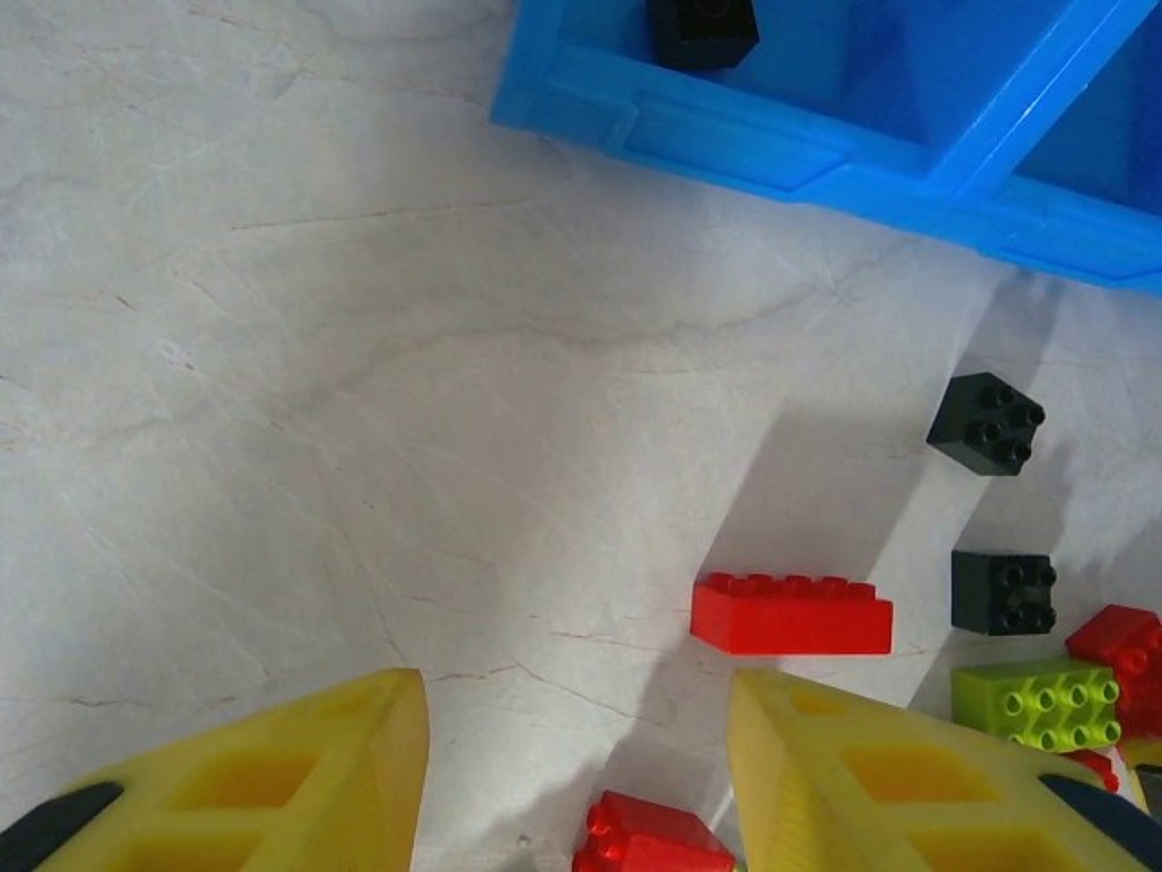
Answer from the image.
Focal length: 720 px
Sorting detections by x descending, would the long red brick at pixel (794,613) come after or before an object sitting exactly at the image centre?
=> before
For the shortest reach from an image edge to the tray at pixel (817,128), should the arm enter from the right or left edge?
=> right
